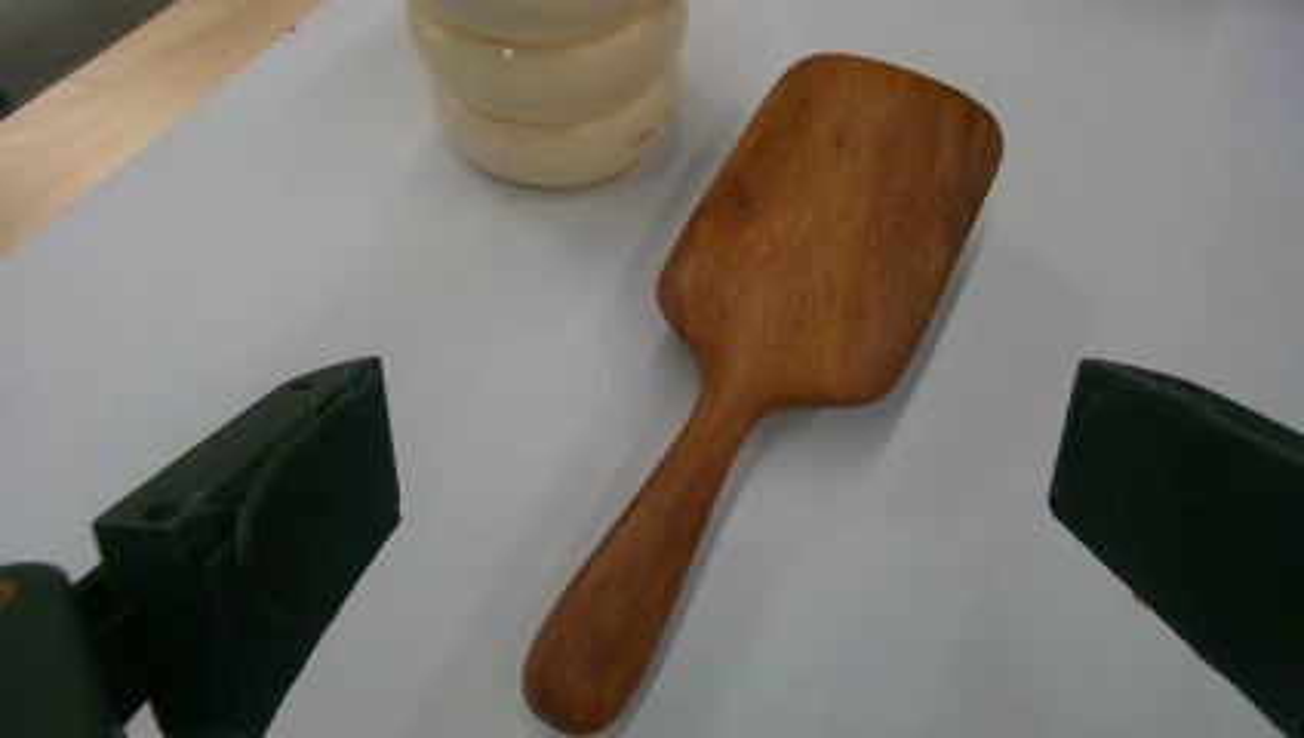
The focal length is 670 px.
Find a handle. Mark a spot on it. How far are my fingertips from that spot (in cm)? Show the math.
Where the fingertips would meet: at (711, 381), depth: about 11.2 cm
Handle: at (601, 631), depth: about 17.6 cm
Forward = object depth - fingertip depth = 17.6 - 11.2 = 6.4 cm
Right of the fingertips: about -2.3 cm
Down from the fingertips: about 6.7 cm
Straight-line distance = sqrt(forward^2 + right^2 + down^2) = sqrt(6.4^2 + (-2.3)^2 + 6.7^2) = 9.5 cm
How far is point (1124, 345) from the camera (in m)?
0.242
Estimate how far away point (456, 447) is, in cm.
22.1
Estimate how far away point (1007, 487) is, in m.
0.215
